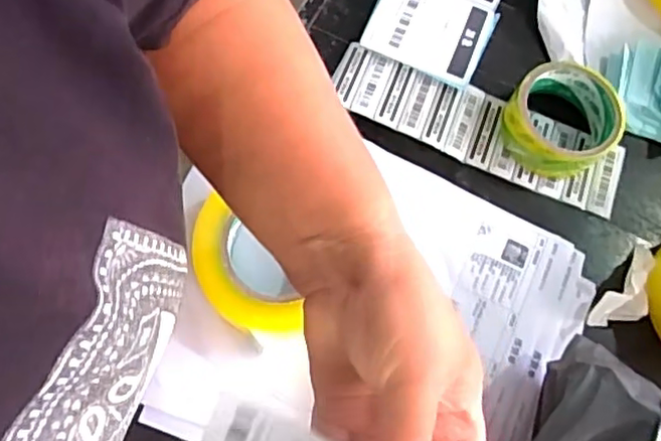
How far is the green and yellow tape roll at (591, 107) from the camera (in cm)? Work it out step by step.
Opposite edges: (501, 120), (625, 120)
Physical size ≈ 10.5 cm
Apparent size = 625 − 501 = 124 px
Focal length ≈ 640 px
Depth = focal length × physical size ÷ apparent size = 640 × 10.5 ÷ 124 = 54.2 cm
